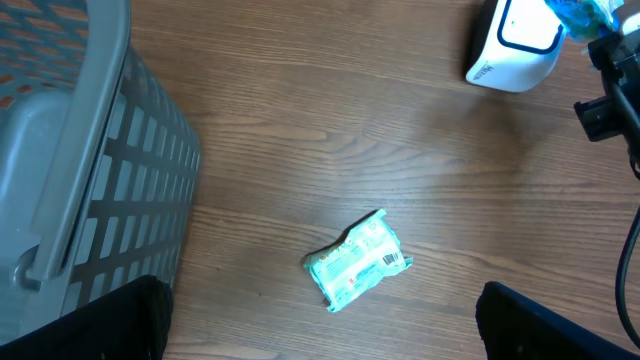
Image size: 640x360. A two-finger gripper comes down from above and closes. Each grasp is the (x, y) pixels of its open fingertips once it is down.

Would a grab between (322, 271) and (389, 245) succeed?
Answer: No

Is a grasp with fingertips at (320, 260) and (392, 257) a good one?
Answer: No

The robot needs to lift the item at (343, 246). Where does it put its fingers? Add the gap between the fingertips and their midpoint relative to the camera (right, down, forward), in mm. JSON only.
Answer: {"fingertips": [[338, 227], [374, 290]], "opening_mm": 90, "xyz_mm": [43, 97, 406]}

